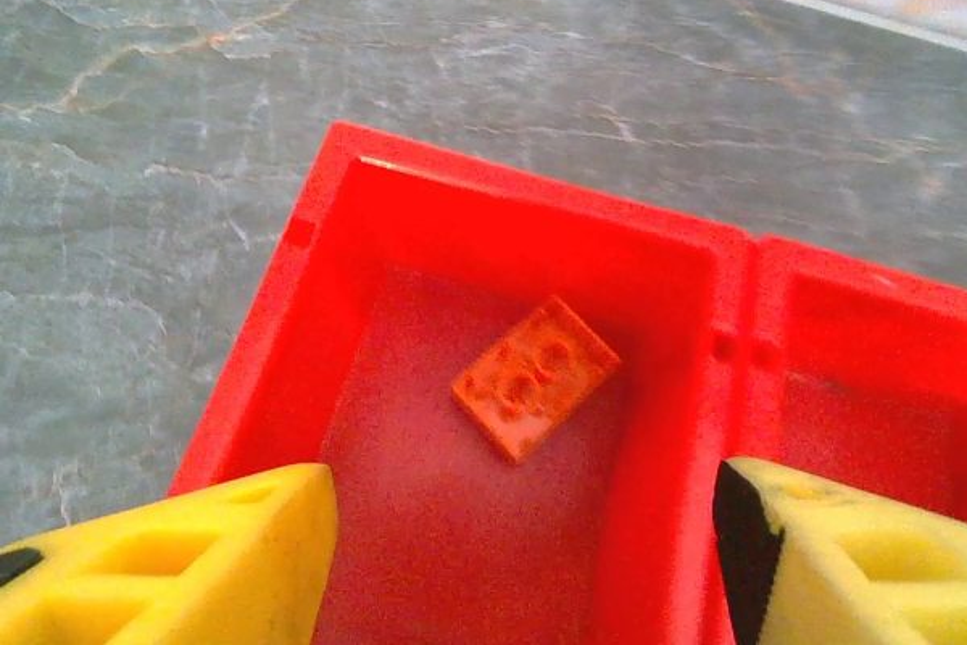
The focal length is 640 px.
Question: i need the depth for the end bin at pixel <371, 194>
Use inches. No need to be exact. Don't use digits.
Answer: seven inches

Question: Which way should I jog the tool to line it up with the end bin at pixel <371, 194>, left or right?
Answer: left

